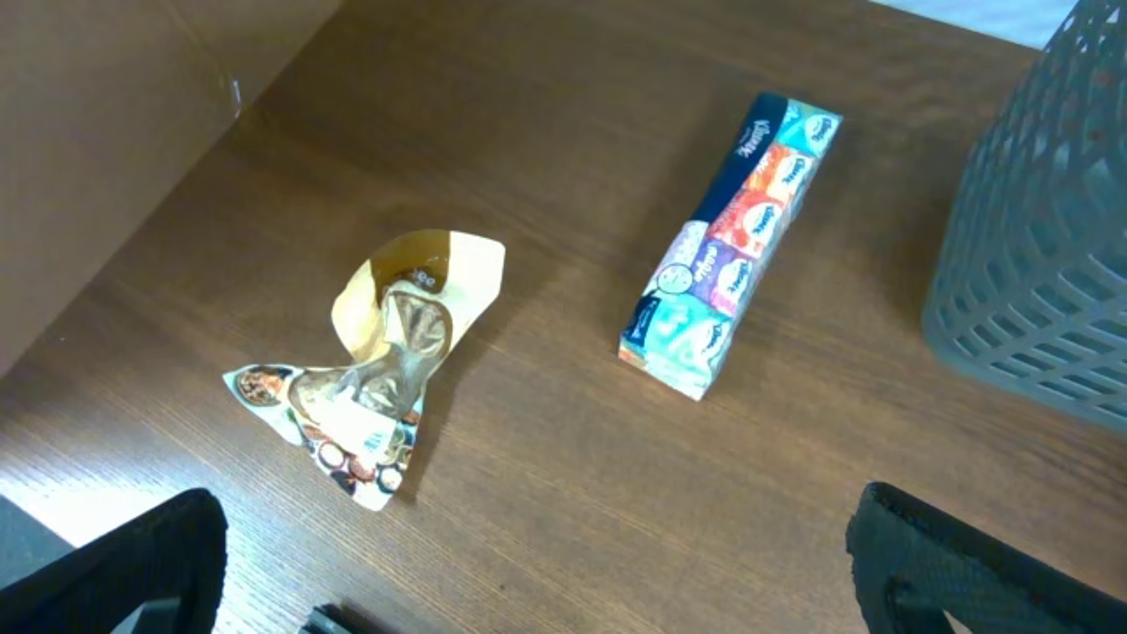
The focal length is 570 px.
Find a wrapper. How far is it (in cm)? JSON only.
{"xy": [419, 291], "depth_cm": 43.9}
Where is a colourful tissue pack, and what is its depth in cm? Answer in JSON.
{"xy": [675, 342], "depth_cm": 40.0}
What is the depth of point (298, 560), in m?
0.412
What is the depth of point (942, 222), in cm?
49.3
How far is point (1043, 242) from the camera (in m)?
0.303
